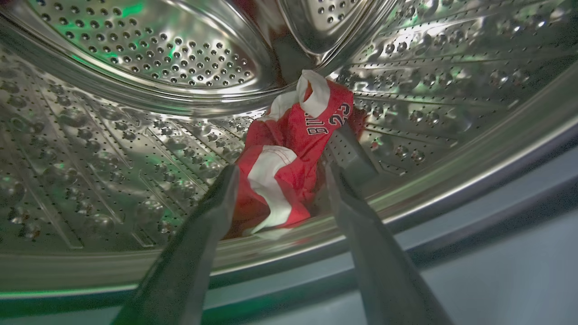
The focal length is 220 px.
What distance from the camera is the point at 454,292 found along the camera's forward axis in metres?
0.121

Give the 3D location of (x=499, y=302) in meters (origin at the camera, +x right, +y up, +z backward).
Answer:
(0.109, -0.075, -0.108)

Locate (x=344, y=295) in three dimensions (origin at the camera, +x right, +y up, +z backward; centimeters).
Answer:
(3.7, -9.0, -14.3)

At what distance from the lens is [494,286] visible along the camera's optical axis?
0.112 meters

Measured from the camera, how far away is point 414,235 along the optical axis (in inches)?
5.83

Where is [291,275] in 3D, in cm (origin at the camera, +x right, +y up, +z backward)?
(0.3, -8.1, -15.1)

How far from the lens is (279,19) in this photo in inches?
12.88

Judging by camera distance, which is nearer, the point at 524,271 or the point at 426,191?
the point at 524,271

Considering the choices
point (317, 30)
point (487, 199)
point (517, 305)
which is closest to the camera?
point (517, 305)

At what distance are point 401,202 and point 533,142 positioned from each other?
0.272ft

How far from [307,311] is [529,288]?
0.118 meters

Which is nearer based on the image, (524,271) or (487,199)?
(524,271)

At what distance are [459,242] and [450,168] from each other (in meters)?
0.049

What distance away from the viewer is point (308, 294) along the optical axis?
0.146 m

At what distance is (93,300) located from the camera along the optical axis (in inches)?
4.24

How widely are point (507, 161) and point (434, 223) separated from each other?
0.056m

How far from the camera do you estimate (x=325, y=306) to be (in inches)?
5.50

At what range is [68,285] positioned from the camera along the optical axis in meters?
0.105

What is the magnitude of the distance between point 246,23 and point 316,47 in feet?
0.380

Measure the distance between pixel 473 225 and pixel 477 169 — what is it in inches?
1.42

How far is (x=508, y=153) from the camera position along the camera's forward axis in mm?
129

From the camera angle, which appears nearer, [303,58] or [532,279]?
[532,279]

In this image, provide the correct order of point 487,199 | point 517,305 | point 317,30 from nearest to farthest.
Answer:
point 517,305 < point 487,199 < point 317,30
